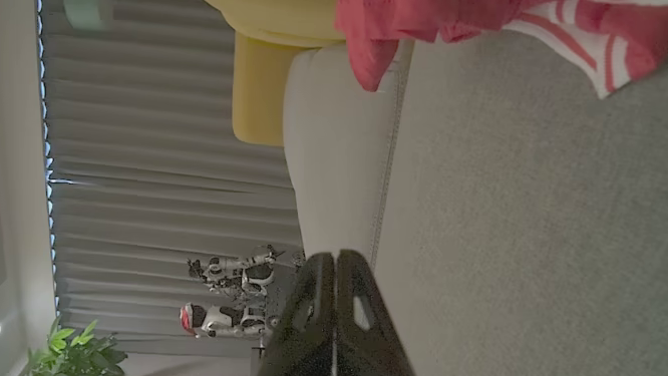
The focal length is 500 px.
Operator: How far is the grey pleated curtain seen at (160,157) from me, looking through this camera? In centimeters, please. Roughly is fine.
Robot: About 376 centimeters.
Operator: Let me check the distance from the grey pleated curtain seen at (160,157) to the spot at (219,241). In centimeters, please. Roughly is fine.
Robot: About 78 centimeters.
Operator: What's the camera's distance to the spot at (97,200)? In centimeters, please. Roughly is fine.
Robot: About 374 centimeters.
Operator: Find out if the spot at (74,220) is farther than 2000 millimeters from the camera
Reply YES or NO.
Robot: YES.
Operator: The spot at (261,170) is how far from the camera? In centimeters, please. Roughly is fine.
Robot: About 389 centimeters.
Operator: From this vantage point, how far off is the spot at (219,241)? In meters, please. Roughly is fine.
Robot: About 3.94 meters.
